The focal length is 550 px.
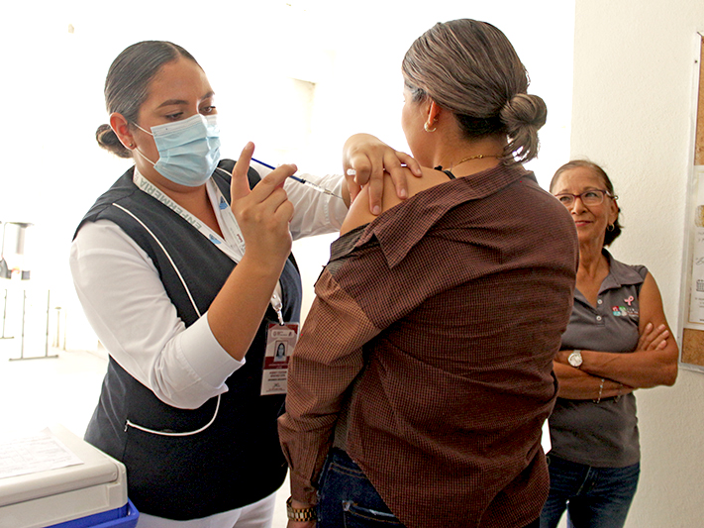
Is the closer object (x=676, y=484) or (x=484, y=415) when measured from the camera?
(x=484, y=415)

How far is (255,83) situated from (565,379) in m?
4.41

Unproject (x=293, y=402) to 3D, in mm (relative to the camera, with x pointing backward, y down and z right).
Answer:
(-969, 246, -103)

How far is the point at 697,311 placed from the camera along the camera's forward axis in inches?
74.4

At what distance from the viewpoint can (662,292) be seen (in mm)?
1986

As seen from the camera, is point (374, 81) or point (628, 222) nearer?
point (628, 222)

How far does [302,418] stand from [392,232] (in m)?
0.37

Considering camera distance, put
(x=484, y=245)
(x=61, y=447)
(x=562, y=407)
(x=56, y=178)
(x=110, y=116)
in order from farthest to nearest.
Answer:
(x=56, y=178)
(x=562, y=407)
(x=110, y=116)
(x=61, y=447)
(x=484, y=245)

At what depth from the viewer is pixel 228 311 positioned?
3.26 ft

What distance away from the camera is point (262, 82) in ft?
17.3

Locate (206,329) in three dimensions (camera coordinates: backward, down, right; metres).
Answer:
(-0.99, 0.12, -0.26)

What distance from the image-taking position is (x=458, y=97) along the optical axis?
3.08 feet

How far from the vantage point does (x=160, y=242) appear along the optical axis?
1.14 meters

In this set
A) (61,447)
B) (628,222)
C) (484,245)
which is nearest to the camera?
(484,245)

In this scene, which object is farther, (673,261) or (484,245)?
(673,261)

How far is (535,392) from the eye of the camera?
37.2 inches

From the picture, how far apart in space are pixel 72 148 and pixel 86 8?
4.54 feet

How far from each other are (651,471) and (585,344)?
68cm

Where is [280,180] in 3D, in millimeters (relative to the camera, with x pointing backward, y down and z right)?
(-1067, -162, -139)

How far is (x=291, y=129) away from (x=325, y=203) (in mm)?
4237

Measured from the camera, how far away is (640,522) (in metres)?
2.02

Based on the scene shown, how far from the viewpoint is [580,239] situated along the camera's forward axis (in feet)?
6.04

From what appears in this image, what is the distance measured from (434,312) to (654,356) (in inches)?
46.2
